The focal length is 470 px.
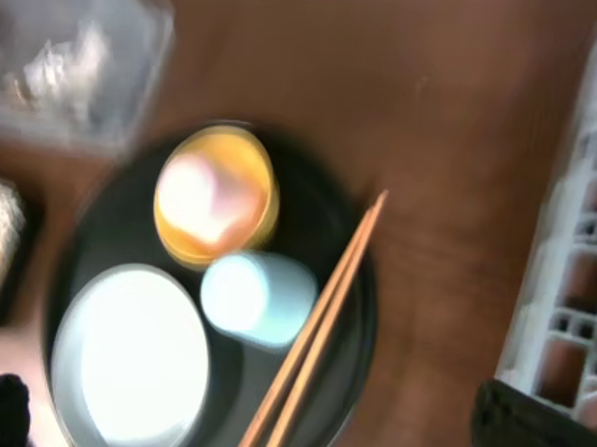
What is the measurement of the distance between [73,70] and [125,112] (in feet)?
0.315

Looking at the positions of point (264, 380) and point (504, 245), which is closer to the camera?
point (504, 245)

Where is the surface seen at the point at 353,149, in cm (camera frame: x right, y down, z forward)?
(4.8, -6.7, 43.1)

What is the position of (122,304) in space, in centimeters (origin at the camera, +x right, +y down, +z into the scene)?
(-18.4, 8.5, 46.7)

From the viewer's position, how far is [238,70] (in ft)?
1.657

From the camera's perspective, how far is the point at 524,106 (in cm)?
39.0

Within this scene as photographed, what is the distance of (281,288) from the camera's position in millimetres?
348

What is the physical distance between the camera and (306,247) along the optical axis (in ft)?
1.363

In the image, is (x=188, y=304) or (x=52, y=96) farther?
(x=52, y=96)

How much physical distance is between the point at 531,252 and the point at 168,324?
31.6 centimetres

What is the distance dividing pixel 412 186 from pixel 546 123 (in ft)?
0.353

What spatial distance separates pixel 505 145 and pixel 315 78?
187mm

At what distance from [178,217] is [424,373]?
0.227 meters

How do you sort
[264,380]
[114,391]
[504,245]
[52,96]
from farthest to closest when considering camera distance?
[52,96] → [114,391] → [264,380] → [504,245]

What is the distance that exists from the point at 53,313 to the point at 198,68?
32.4 centimetres

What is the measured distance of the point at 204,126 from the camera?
498mm

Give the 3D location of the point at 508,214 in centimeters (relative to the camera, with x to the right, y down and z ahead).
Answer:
(15.7, -0.7, 37.0)

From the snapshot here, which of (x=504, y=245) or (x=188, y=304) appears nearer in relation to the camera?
(x=504, y=245)

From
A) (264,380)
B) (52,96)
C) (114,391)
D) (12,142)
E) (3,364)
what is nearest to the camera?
(264,380)

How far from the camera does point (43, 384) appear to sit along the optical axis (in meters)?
0.482

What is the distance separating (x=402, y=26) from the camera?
449 millimetres

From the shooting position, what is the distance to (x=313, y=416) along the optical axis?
0.373m

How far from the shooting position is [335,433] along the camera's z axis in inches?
14.06
